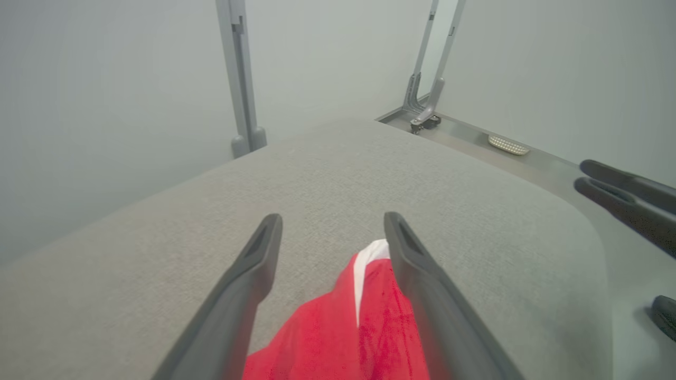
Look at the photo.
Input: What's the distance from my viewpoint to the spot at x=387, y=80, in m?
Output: 1.152 metres
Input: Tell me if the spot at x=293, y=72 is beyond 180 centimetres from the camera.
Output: no
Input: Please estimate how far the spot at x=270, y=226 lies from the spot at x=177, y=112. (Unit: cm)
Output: 58.5 centimetres
